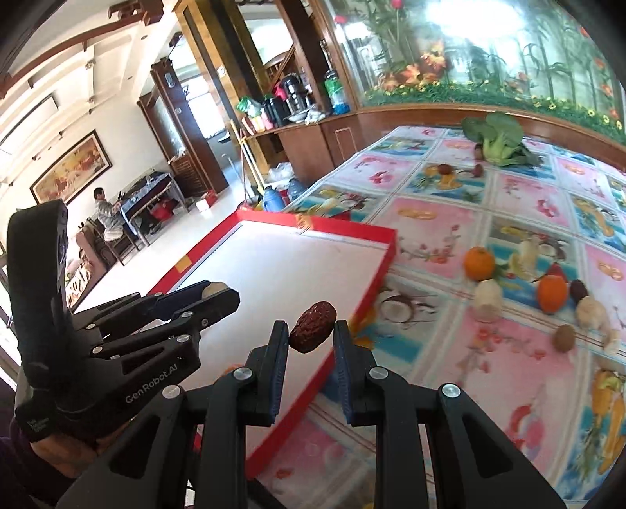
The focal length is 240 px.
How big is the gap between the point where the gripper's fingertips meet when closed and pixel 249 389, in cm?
6.2

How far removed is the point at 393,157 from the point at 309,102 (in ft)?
4.572

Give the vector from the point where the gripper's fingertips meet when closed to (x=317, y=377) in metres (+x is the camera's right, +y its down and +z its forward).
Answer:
(0.004, 0.038, 0.019)

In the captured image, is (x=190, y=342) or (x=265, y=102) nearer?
(x=190, y=342)

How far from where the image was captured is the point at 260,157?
1.976 metres

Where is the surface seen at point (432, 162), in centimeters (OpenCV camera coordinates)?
(22.8, -19.1, 38.1)

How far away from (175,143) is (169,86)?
1.239m

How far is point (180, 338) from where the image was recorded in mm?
100

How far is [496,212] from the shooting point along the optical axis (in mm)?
236

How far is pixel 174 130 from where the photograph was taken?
3.101 m

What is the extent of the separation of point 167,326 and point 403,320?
6.82 inches

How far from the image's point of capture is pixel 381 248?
0.823ft

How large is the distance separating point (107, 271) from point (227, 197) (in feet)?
7.800

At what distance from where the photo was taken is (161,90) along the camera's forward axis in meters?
2.299

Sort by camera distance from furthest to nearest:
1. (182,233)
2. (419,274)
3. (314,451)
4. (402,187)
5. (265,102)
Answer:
(182,233) → (265,102) → (402,187) → (419,274) → (314,451)

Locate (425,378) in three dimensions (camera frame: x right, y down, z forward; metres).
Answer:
(0.082, 0.081, 0.144)

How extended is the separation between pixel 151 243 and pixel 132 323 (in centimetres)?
352.8

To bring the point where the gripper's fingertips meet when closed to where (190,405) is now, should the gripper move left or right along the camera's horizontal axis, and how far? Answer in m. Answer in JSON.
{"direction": "left", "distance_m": 0.040}

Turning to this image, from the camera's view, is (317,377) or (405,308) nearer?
(317,377)

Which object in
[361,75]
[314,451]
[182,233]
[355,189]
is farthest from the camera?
[182,233]

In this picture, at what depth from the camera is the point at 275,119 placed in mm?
1473

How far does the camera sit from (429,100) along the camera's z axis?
936 mm

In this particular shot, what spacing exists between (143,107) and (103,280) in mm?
3237

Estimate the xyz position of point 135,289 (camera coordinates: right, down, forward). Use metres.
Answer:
(-1.858, 0.265, 2.059)

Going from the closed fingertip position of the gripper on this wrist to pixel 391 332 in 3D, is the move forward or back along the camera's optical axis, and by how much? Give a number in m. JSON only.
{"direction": "forward", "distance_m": 0.054}

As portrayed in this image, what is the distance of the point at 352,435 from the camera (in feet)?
0.428

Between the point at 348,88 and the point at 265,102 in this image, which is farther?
the point at 265,102
